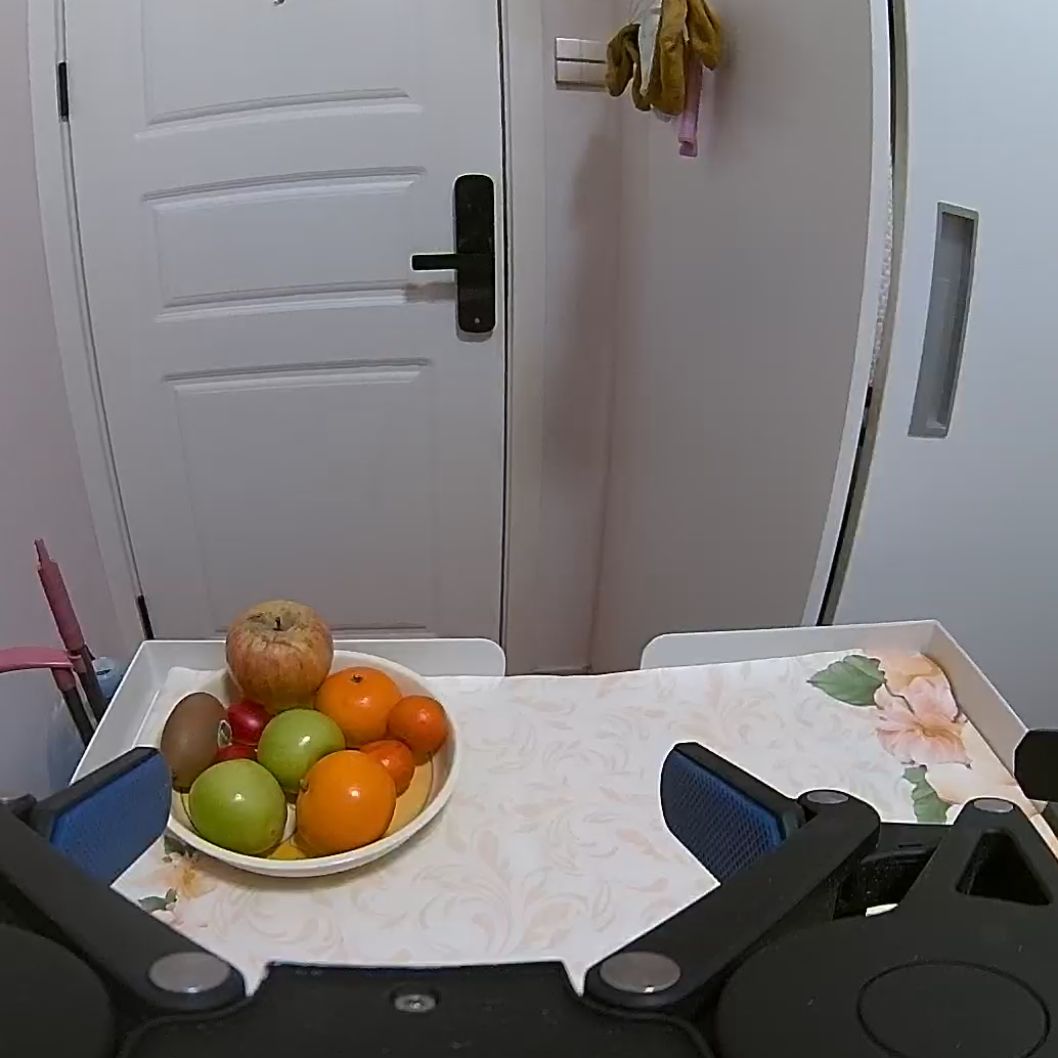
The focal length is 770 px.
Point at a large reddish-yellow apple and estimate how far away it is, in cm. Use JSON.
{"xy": [278, 651], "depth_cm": 46.9}
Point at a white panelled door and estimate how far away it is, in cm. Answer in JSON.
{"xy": [281, 279], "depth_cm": 123.0}
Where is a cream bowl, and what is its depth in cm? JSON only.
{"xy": [426, 808], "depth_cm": 41.0}
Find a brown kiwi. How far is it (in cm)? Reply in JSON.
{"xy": [192, 740], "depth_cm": 44.5}
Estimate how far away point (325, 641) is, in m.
0.493
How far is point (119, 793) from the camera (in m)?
0.123
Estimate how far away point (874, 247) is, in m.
0.459
